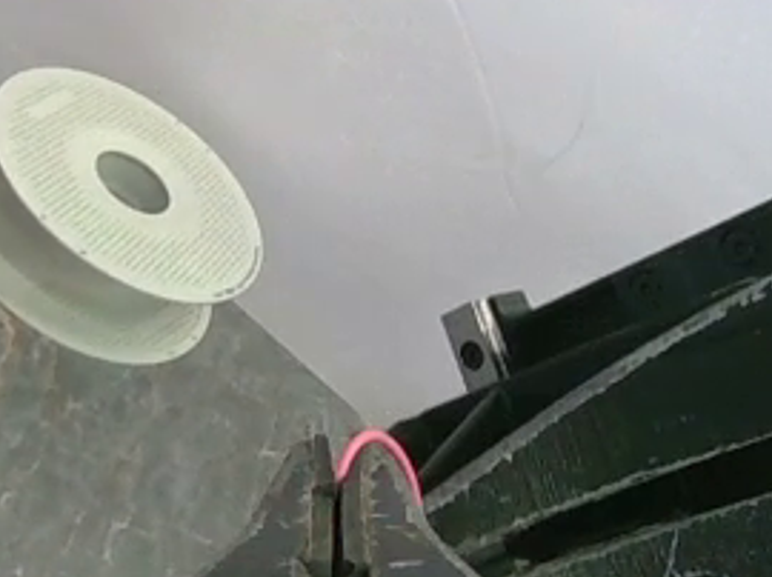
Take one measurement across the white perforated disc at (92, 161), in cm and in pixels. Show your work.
Actual size ≈ 19.5 cm
Edge pixels: (0, 92), (252, 281)
Apparent size = √((252 − 0)² + (281 − 92)²) = 315 px
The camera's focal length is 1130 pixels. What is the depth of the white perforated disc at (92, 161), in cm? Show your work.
Depth = focal length × actual size / apparent size = 1130 × 19.5 / 315 = 70.0 cm
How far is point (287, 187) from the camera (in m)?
0.829
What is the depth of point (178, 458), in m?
0.686
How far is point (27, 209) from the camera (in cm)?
64.0
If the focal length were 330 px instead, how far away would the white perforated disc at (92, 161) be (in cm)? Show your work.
Depth = focal length × actual size / apparent size = 330 × 19.5 / 315 = 20.4 cm
